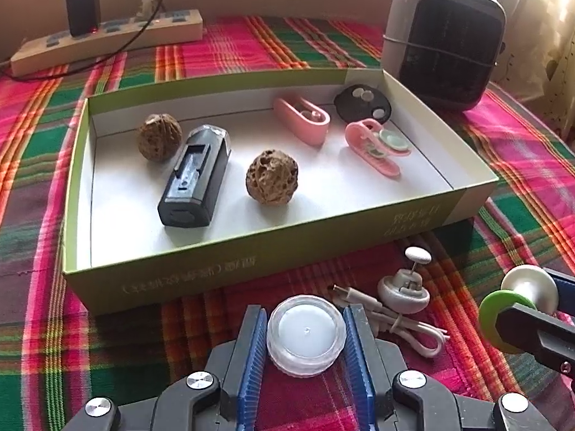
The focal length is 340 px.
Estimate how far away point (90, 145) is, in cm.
18.7
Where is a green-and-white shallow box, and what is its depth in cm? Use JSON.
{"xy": [248, 258], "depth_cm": 14.4}
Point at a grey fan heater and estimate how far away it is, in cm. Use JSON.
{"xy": [443, 38], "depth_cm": 25.8}
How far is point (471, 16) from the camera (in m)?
0.24
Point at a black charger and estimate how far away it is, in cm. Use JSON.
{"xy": [82, 9], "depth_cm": 28.3}
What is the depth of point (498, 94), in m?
0.42
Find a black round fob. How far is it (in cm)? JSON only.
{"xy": [362, 103], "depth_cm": 25.1}
